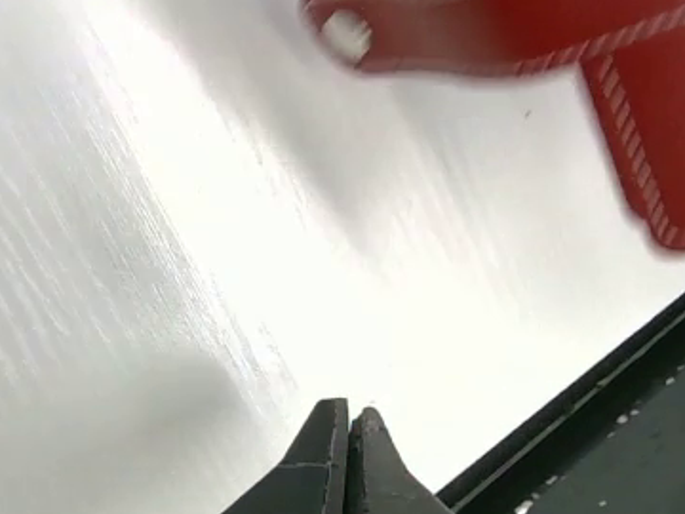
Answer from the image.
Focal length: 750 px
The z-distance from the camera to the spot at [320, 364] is 0.182 m.
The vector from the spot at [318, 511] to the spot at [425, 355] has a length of 0.112 m.
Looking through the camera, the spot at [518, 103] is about 0.207 m away.
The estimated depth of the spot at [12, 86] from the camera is 0.147 m.
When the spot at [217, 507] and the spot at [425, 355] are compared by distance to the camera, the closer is the spot at [217, 507].
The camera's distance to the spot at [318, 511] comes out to 0.089 m.
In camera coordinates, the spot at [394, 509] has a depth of 0.089 m.
